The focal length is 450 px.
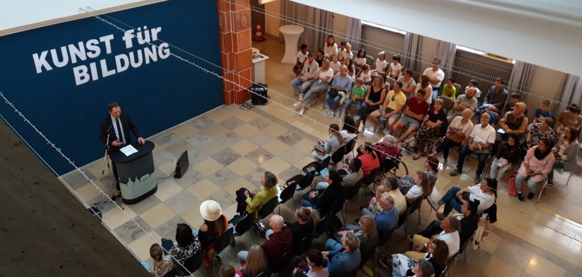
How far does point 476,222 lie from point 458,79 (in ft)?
16.5

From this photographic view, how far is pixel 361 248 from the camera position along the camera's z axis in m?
4.67

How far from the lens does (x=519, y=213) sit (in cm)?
629

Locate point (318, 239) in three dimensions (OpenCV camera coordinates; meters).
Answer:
(0.35, 1.29, 5.73)

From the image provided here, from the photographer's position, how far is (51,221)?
3.38ft

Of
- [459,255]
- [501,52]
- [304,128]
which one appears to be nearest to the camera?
[501,52]

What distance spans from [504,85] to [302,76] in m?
3.92

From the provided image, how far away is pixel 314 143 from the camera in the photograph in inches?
309

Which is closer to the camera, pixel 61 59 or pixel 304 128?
pixel 61 59

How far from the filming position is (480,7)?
4.34 metres

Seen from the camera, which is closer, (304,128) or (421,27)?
(421,27)

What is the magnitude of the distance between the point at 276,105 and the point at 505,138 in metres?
4.22

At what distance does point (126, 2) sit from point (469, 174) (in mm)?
5916

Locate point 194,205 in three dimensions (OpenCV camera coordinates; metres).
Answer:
(-1.36, 0.95, 6.33)

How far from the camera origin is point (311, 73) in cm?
910

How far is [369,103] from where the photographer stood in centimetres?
808

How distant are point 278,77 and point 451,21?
596cm

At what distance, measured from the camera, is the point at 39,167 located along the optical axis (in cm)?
120

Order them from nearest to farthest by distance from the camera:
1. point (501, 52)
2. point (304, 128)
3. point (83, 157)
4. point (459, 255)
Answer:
point (501, 52) → point (459, 255) → point (83, 157) → point (304, 128)

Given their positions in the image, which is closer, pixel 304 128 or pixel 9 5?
pixel 9 5

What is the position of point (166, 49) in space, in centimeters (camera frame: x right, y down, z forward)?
(-209, -150, 751)

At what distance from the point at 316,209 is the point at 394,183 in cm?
100

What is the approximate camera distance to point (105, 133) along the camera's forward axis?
6.04 meters
